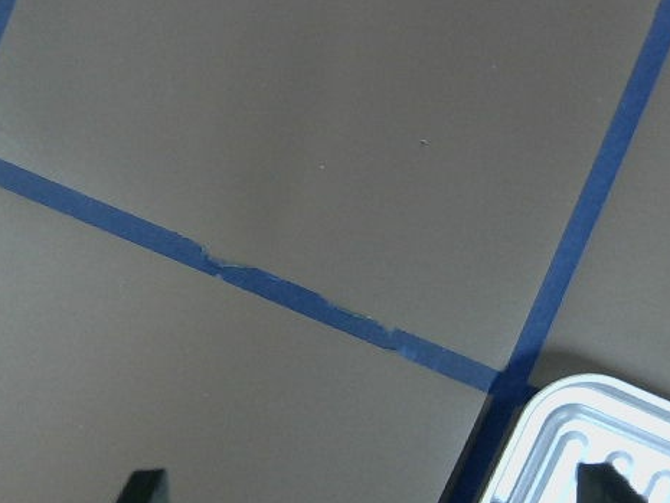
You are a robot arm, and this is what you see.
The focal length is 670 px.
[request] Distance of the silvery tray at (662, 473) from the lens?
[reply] Maybe 27.1 cm.
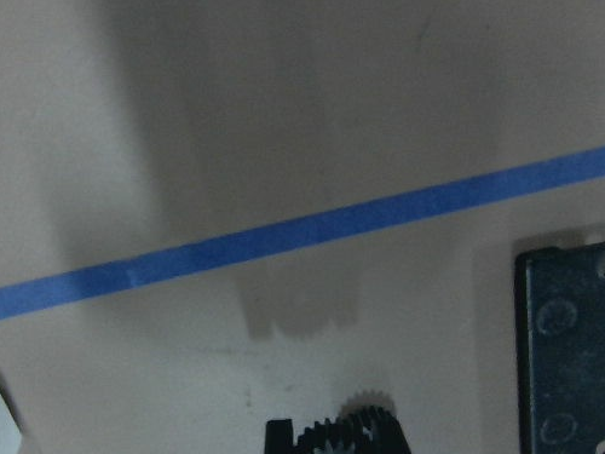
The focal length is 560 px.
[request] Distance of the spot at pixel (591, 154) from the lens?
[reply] Maybe 18.2 cm.
